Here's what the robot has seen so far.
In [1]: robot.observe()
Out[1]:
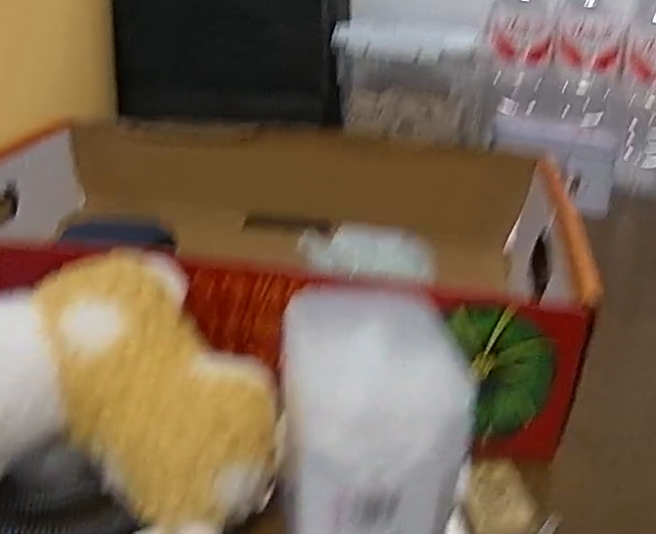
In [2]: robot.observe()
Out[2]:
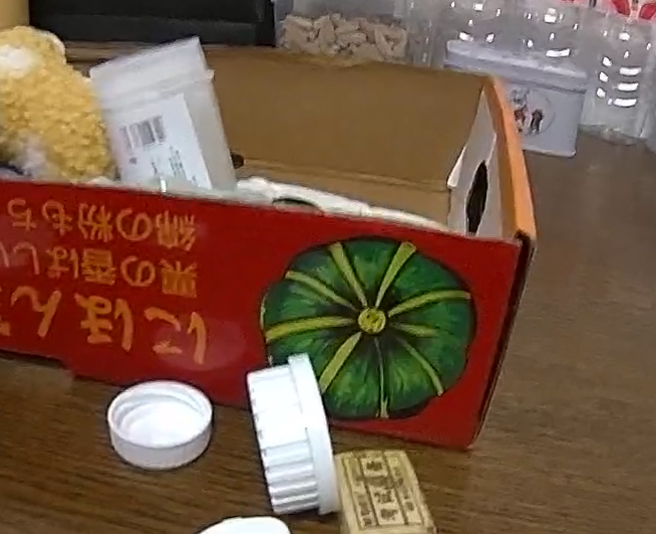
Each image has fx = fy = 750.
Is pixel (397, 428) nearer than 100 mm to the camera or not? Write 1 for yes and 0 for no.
0

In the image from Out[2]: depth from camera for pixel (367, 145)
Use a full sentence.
Relative to the camera, pixel (367, 145) sits at a depth of 411 mm.

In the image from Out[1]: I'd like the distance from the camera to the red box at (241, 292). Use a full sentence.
The distance between the camera and the red box at (241, 292) comes out to 269 mm.

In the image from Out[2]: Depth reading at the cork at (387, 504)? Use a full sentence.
The range from the camera to the cork at (387, 504) is 179 mm.

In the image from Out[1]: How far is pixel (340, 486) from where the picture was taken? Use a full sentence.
Pixel (340, 486) sits 176 mm from the camera.

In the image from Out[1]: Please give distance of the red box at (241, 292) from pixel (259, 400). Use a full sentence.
Going straight from the red box at (241, 292) to pixel (259, 400) covers 57 mm.

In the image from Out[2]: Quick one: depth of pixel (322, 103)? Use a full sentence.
The camera sees pixel (322, 103) at a depth of 404 mm.

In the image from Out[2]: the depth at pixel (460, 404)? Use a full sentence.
In camera coordinates, pixel (460, 404) has a depth of 209 mm.

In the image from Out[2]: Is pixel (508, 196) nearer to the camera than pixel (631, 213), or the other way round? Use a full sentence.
Of pixel (631, 213) and pixel (508, 196), the one in front from the camera's view is pixel (508, 196).

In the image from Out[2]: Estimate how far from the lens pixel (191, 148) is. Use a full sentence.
The camera sees pixel (191, 148) at a depth of 272 mm.

